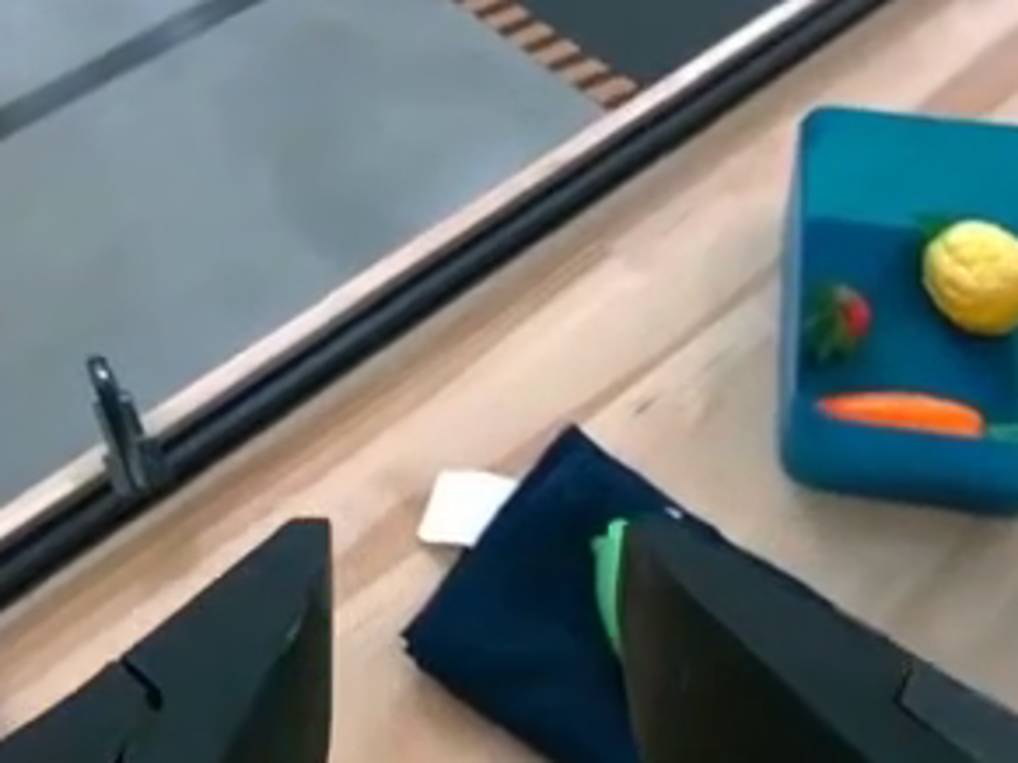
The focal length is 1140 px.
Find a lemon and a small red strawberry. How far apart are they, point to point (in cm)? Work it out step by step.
Lemon: at (981, 264), depth ≈ 52.1 cm
Small red strawberry: at (841, 316), depth ≈ 52.8 cm
Offset in the image plane ≈ 6.7 cm
Depth offset = 52.8 - 52.1 = 0.7 cm
Total distance = sqrt(offset in the image plane^2 + depth offset^2) = sqrt(6.7^2 + 0.7^2) = 6.7 cm
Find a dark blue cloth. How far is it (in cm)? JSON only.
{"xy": [505, 635], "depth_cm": 46.4}
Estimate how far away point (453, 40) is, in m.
2.00
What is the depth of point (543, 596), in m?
0.47
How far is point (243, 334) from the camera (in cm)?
165.3
